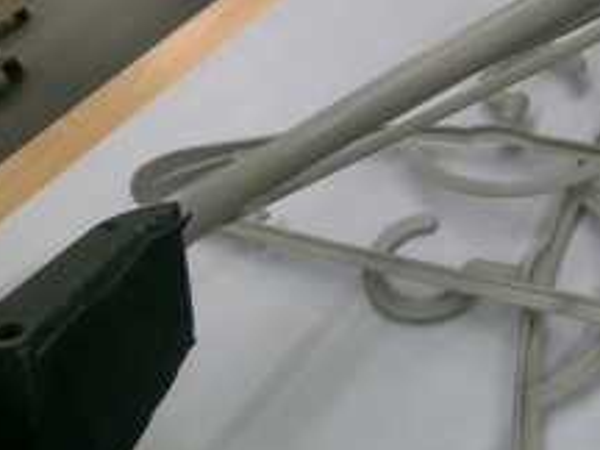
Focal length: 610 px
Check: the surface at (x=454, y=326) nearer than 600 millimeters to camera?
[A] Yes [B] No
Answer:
[A] Yes
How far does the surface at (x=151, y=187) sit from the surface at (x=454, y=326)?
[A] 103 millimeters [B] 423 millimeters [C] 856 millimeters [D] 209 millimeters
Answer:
[D] 209 millimeters
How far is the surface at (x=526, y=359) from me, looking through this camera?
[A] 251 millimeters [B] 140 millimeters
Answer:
[A] 251 millimeters
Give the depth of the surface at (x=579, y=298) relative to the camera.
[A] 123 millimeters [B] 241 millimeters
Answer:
[B] 241 millimeters
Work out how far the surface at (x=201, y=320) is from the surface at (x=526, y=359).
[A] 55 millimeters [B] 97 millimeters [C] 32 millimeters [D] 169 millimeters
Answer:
[D] 169 millimeters
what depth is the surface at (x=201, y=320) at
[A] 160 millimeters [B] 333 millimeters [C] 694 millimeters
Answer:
[B] 333 millimeters
